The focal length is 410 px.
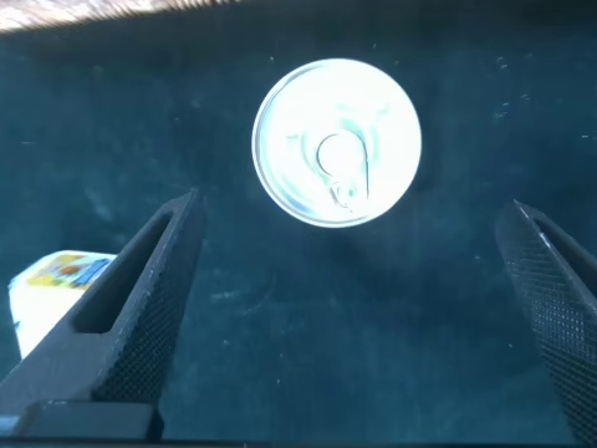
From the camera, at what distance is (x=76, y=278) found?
19.8 cm

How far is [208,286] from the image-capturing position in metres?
0.225

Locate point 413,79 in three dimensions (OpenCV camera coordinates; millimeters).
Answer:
(52, -65, 180)

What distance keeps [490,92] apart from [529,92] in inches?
0.70

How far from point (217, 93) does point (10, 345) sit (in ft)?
0.644

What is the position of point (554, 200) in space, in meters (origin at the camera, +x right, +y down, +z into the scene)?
(0.129, -0.012, 0.196)

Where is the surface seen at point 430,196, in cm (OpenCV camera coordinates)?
(6.6, -1.4, 19.9)

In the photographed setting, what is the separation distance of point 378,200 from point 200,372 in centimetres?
15.8

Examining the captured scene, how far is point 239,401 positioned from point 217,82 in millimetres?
187

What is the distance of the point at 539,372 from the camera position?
0.761 feet

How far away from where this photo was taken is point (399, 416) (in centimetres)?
24.9

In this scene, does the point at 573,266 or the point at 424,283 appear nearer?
the point at 573,266

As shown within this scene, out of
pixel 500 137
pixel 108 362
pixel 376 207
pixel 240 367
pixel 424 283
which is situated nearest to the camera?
pixel 108 362

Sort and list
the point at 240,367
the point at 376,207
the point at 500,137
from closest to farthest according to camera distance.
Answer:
the point at 376,207, the point at 500,137, the point at 240,367

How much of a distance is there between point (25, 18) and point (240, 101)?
0.312 ft

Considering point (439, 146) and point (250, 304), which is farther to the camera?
point (250, 304)

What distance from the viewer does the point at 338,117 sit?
6.07 inches

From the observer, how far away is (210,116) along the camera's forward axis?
19.1cm

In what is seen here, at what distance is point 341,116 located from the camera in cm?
15.4

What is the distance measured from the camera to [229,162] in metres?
0.199

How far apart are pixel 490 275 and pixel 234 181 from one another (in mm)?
144

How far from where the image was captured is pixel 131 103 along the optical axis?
0.628 ft
